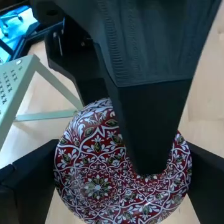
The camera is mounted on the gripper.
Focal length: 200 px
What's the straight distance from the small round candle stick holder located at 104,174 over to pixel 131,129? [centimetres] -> 3
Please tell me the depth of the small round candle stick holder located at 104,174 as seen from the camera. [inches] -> 3
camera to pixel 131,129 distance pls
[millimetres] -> 67
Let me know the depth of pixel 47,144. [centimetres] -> 10
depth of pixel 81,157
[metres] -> 0.09
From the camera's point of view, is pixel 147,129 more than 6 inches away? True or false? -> False.
